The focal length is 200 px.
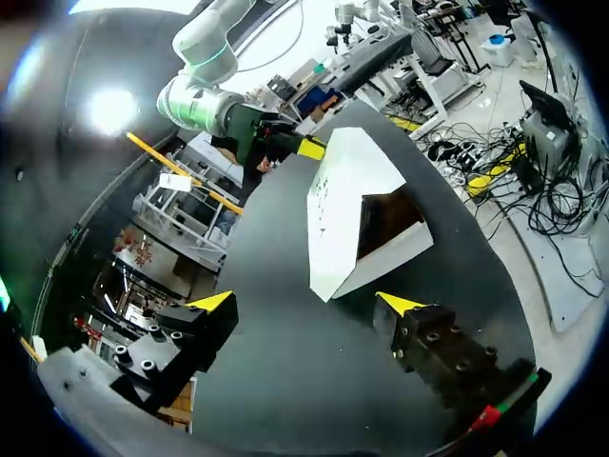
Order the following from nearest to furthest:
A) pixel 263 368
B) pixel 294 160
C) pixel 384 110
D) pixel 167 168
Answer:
pixel 263 368 → pixel 294 160 → pixel 384 110 → pixel 167 168

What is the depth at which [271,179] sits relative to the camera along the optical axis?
0.798m

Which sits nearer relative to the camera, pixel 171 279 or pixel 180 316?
pixel 180 316

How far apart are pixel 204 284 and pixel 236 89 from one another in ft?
14.757

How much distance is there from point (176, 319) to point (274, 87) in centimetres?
462.6

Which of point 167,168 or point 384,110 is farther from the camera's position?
point 167,168

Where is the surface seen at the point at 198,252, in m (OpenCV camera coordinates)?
(-1.886, 0.507, 3.141)

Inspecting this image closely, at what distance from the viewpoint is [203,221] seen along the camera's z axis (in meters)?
3.028

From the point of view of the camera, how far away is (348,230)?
159 mm

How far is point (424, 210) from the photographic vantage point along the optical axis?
206 millimetres

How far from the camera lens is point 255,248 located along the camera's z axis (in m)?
0.523

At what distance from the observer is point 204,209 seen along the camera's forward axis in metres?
3.162

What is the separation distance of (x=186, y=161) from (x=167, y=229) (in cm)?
151.0

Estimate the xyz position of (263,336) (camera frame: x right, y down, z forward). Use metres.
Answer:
(-0.074, 0.193, 0.300)

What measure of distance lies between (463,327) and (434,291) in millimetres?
48

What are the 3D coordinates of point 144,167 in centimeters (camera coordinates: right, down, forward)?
(-353.0, -123.7, 320.1)

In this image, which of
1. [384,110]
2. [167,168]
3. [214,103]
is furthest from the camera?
[167,168]

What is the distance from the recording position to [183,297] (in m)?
3.587

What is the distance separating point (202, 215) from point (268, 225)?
3.034m

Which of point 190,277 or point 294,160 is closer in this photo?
point 294,160

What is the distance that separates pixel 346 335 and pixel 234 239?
633 mm

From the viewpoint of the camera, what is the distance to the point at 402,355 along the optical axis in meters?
0.070

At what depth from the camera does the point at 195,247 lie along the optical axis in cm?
301.3
